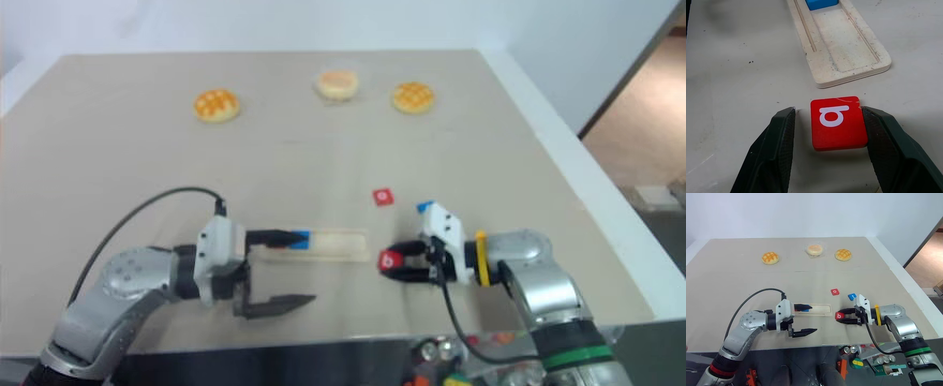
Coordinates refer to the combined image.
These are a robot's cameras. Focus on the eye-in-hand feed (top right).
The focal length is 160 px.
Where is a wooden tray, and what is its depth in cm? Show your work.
Pixel: (841, 44)
Edge pixels: (802, 46), (868, 25)
Apparent span = sqrt((868 - 802)**2 + (46 - 25)**2) = 69 px
Physical span ~ 6.2 cm
Distance = focal length * physical span / apparent span = 160 * 6.2 / 69 = 14.4 cm
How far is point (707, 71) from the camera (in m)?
0.140
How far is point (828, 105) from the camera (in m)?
0.103
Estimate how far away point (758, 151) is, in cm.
6.4
